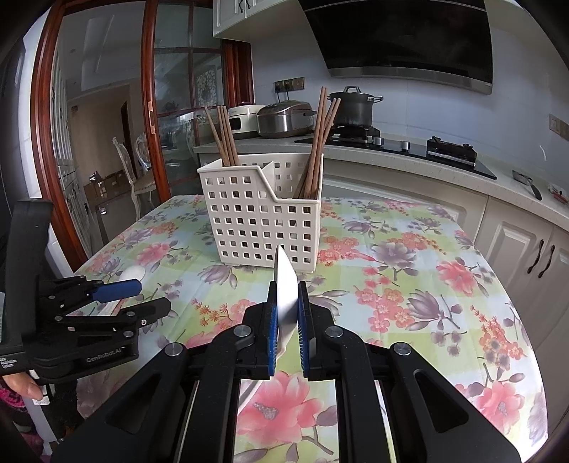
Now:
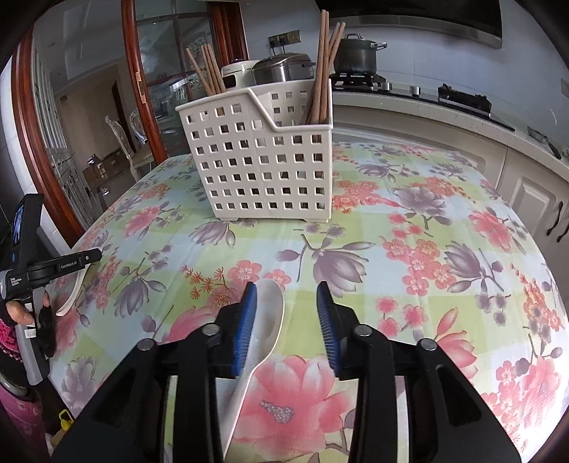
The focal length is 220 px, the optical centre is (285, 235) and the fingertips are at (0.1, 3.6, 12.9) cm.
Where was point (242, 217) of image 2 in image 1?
[243, 264]
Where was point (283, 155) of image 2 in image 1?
[280, 220]
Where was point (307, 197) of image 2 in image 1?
[296, 253]
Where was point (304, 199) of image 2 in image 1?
[294, 254]
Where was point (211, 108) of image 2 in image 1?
[227, 176]
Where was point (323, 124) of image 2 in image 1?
[313, 198]
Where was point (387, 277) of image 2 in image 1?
[355, 318]
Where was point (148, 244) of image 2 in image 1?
[160, 277]
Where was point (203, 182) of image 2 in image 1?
[214, 233]
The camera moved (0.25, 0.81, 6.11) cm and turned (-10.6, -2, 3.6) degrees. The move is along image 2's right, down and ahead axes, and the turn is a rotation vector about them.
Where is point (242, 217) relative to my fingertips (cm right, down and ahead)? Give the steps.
In image 1: (243, 264)
Lens distortion: too large to triangulate
Depth ≈ 25.7 cm
Right of the camera = (x - centre x) * depth / focal length = (242 - 285) * 25.7 / 220 = -5.0 cm
Down from the camera = (y - centre y) * depth / focal length = (217 - 235) * 25.7 / 220 = -2.1 cm
From the fingertips = (right, down, depth) - fingertips = (-5.0, -2.1, 25.7) - (0.1, 3.6, 12.9) = (-5.1, -5.7, 12.8) cm
Would closing now pinch that exact spot? no
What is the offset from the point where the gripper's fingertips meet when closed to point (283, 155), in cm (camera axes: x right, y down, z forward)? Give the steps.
In image 1: (280, 220)
Lens distortion: too large to triangulate
Depth ≈ 19.6 cm
Right of the camera ≈ -0.2 cm
Down from the camera ≈ -7.5 cm
From the fingertips = (right, down, depth) - fingertips = (-0.2, -7.5, 19.6) - (0.1, 3.6, 12.9) = (-0.3, -11.1, 6.7) cm
Would closing now pinch that exact spot? no
